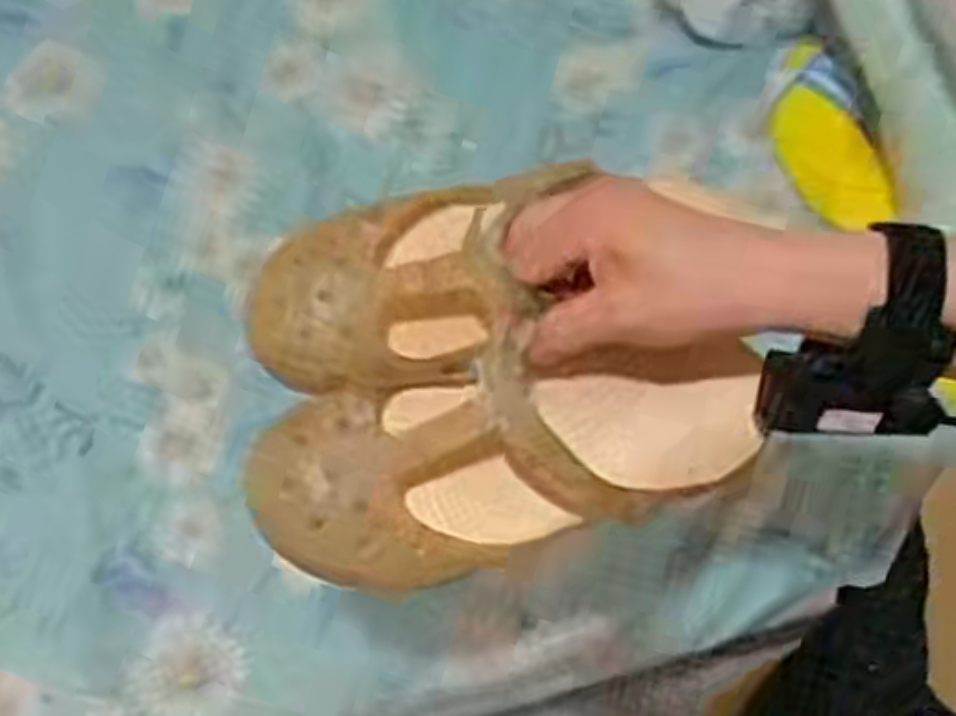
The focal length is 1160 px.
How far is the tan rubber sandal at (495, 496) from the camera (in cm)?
52.2
